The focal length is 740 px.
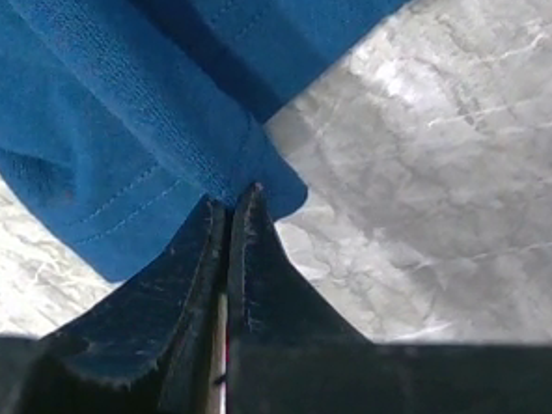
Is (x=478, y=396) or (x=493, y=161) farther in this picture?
(x=493, y=161)

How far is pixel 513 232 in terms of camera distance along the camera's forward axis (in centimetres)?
17.8

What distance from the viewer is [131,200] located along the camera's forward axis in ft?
0.601

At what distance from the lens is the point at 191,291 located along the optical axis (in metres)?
0.095

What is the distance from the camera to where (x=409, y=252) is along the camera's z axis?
0.187 metres

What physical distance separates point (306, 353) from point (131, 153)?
0.482 feet

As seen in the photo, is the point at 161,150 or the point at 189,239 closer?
the point at 189,239

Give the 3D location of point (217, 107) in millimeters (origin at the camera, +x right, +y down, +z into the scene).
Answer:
(-12, -21, 153)

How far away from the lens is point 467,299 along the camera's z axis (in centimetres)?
19.3

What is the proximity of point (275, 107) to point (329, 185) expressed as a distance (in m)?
0.025

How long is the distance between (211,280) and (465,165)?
0.287 feet

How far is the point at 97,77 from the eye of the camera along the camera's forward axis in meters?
0.142

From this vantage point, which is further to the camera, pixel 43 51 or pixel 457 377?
pixel 43 51

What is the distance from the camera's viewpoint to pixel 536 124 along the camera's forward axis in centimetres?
16.1

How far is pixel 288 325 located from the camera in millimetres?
84

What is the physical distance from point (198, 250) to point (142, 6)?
0.233 ft

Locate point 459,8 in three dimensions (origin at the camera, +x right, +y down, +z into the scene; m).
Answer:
(0.038, -0.041, 0.148)

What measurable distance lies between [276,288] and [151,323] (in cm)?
1.9

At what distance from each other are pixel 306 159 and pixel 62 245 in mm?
78

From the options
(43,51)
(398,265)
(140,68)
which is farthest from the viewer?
(398,265)

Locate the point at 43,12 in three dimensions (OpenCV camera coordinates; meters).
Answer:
(-0.045, -0.038, 0.139)

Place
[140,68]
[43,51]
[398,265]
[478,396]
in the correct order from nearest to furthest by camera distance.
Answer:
[478,396] → [140,68] → [43,51] → [398,265]

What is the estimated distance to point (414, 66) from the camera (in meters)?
0.157
